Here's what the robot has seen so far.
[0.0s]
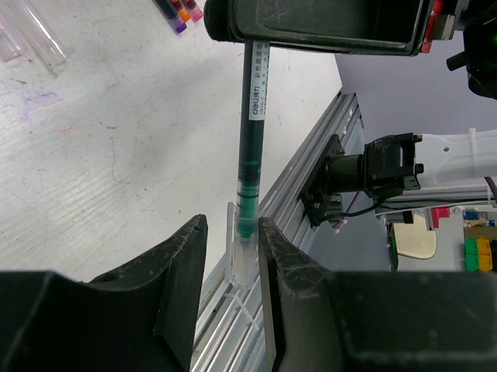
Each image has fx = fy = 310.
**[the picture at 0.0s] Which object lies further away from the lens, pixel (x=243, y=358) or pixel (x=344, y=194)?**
Pixel (x=344, y=194)

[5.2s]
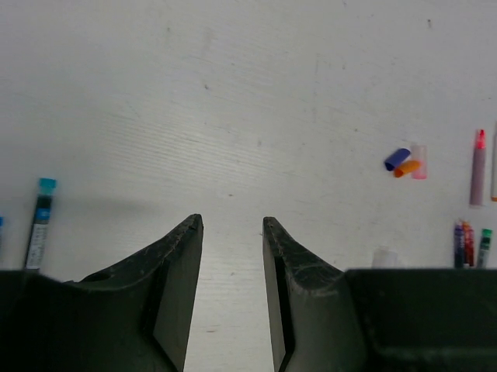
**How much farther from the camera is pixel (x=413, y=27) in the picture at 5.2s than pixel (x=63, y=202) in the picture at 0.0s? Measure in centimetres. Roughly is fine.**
15 cm

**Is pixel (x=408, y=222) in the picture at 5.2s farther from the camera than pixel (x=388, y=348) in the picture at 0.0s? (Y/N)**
Y

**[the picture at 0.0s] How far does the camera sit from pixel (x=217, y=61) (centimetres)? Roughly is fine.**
32 cm

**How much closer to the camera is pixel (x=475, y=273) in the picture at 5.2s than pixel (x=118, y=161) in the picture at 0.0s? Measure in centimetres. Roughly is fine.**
18 cm

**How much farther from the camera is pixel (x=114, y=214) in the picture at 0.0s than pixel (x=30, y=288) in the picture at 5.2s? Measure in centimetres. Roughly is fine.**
18 cm

